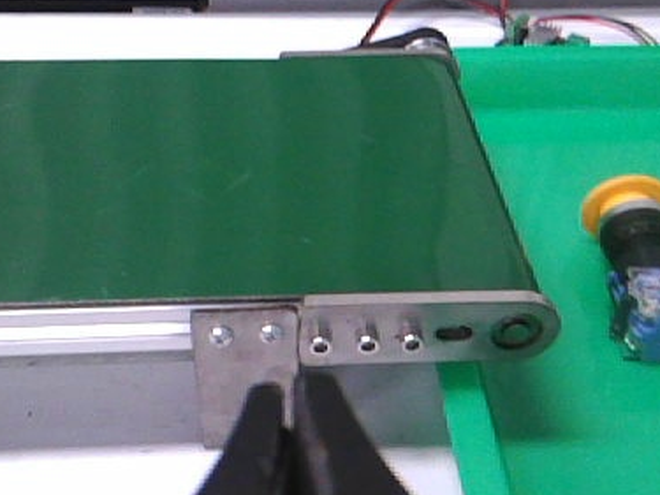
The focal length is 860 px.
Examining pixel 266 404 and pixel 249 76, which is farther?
pixel 249 76

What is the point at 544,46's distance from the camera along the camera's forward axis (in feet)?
1.54

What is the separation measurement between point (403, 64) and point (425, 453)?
0.543 ft

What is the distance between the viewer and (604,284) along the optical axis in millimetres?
376

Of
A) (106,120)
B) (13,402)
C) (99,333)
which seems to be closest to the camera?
(99,333)

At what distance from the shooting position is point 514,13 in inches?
22.25

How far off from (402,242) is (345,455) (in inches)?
7.87

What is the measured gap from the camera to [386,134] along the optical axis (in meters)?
0.34

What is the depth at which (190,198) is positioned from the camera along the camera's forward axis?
30.3 centimetres

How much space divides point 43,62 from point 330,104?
12.7 cm

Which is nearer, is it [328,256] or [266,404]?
[266,404]

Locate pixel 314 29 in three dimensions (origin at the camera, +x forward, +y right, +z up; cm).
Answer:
(54.0, -1.0, 13.7)

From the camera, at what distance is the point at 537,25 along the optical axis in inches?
20.84

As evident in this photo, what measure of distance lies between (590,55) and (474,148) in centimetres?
16.8

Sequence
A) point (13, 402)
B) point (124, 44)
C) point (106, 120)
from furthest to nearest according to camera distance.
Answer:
point (124, 44)
point (106, 120)
point (13, 402)

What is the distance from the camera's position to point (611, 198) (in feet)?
1.23

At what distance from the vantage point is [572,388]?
33.1cm

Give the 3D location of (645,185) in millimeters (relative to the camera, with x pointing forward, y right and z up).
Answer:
(371, 131, 26)

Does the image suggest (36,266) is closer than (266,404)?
No

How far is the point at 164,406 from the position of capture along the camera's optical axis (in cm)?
29.8

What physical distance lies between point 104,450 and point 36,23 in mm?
325

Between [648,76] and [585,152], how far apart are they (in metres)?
0.06

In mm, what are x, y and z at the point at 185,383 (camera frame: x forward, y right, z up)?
(294, -49, -46)
